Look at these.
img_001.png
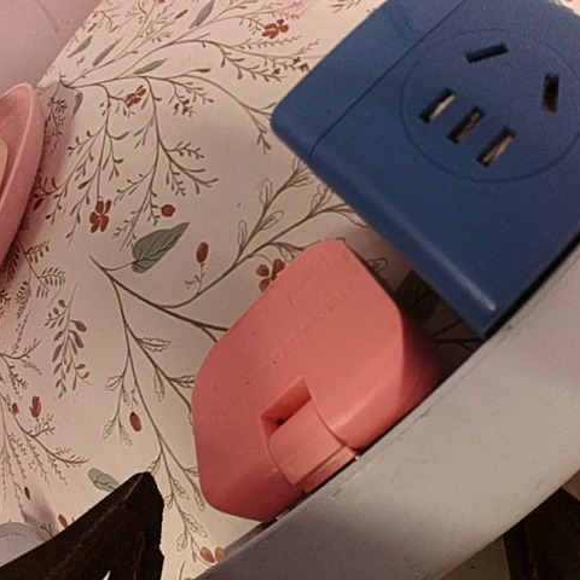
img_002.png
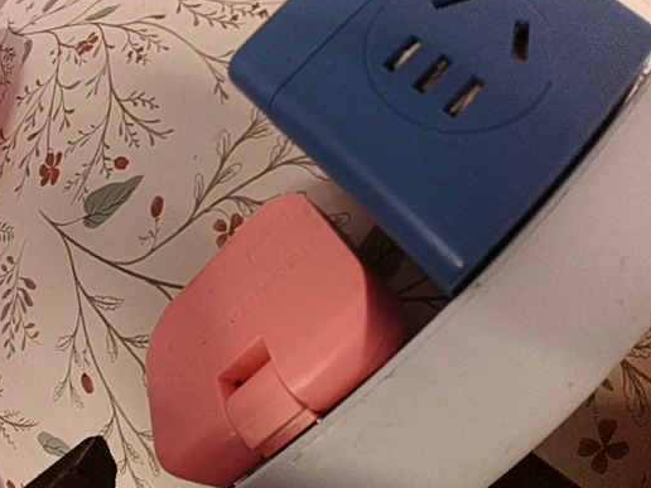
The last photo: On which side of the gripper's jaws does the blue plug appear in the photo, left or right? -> Right.
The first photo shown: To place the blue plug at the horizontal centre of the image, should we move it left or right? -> Left.
